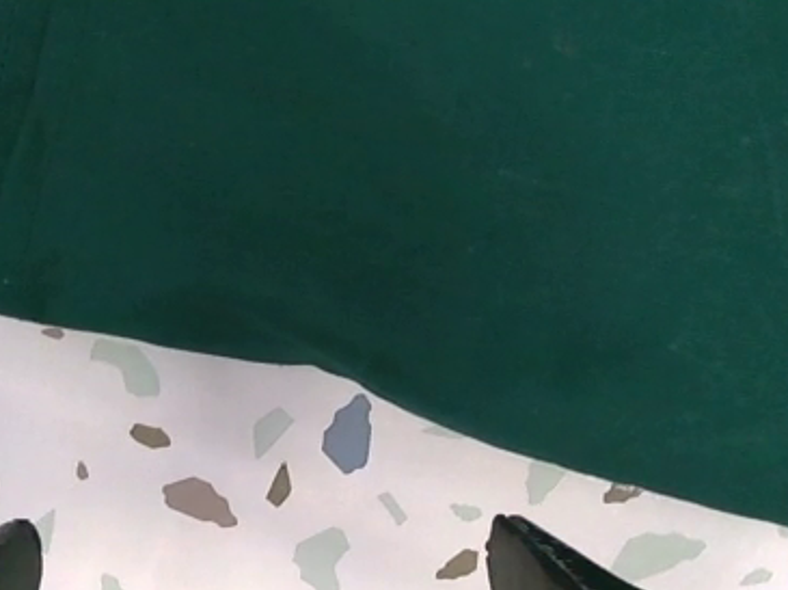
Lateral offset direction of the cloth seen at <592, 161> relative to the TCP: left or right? Right, judging by the image.
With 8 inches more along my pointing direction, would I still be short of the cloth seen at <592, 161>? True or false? False.
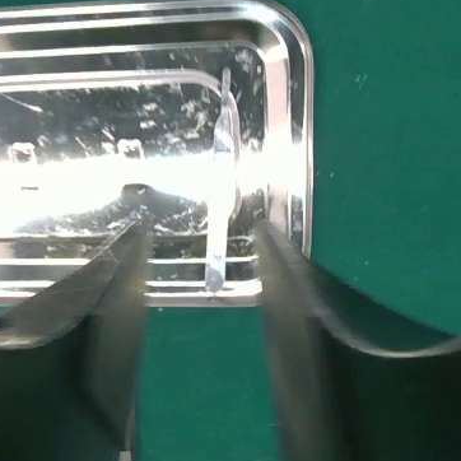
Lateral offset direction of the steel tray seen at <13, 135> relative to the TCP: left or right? Left, judging by the image.
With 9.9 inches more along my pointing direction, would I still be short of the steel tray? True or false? False.
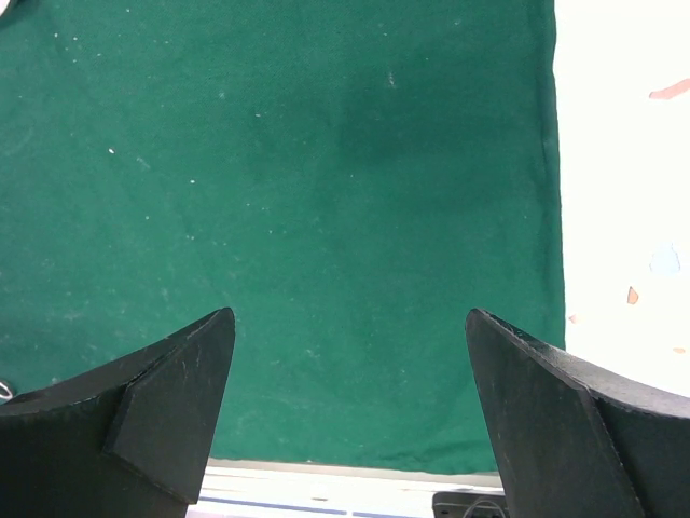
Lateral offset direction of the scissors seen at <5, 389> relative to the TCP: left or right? Left, judging by the image.
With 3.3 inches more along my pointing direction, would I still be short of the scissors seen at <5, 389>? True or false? False.
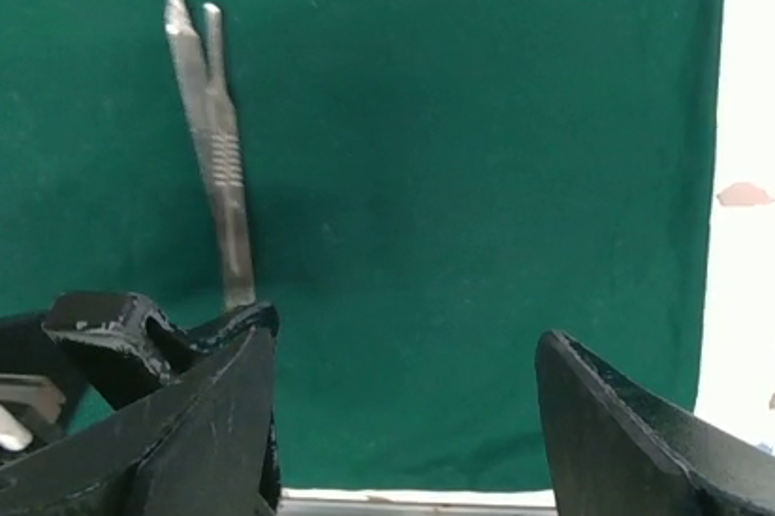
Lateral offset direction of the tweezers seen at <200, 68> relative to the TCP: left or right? Left, judging by the image.
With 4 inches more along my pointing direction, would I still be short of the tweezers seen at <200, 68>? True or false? True.
